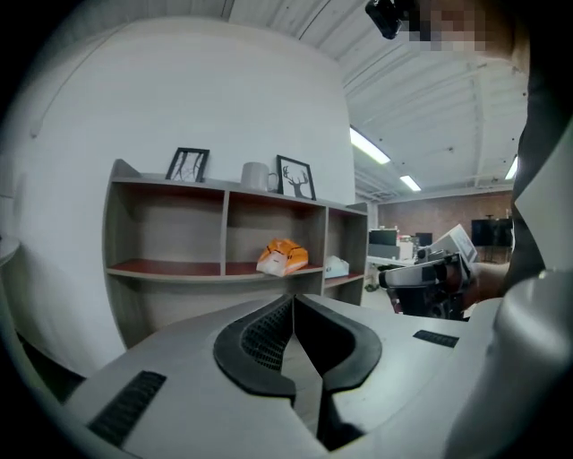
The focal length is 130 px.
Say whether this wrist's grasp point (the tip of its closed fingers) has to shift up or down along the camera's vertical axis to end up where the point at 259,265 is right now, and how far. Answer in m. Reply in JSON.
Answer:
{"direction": "down", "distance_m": 0.048}

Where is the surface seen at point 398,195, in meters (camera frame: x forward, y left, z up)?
(3.922, -3.766, 1.151)

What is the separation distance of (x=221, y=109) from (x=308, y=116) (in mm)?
417

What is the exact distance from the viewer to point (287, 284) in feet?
1.69

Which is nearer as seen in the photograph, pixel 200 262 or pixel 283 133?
pixel 200 262

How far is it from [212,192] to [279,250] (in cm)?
23.5

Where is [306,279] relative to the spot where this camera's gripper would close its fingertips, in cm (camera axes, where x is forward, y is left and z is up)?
(40.0, -5.4, -14.4)

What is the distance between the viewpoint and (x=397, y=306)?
0.17 m

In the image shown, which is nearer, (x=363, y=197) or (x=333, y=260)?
(x=333, y=260)

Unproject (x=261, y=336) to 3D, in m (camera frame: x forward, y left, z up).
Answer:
(0.070, 0.018, -0.067)

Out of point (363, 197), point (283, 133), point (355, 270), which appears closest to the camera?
point (283, 133)

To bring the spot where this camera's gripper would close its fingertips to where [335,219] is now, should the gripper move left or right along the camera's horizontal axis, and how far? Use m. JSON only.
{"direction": "right", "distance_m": 0.208}

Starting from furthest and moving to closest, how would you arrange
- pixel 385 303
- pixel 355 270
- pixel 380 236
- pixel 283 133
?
pixel 380 236
pixel 385 303
pixel 355 270
pixel 283 133

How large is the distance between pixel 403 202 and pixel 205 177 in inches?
214.71

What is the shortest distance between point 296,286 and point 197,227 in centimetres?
43.1

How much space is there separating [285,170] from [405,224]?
16.606 ft

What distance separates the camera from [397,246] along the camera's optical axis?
6.569 feet

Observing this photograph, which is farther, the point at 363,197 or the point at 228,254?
the point at 363,197

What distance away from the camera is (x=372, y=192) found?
416.1 cm

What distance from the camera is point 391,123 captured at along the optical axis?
147.5 cm

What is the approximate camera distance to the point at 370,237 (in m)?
2.56

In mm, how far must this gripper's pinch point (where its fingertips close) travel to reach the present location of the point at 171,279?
308

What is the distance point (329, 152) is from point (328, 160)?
4.7 centimetres

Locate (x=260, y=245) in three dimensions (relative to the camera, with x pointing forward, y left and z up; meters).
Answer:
(0.469, 0.105, -0.058)

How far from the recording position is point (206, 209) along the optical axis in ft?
1.27

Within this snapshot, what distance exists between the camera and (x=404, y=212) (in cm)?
380.0

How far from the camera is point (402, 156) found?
2.19 m
